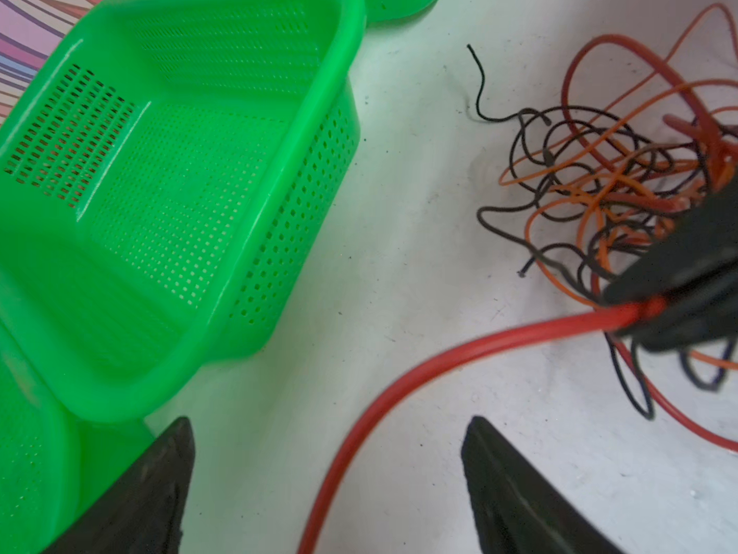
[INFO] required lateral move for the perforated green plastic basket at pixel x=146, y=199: Left.
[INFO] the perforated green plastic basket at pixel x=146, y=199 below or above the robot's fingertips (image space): Above.
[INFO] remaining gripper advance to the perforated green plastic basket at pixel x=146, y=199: 27.9 cm.
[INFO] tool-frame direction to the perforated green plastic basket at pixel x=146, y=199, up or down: Down.
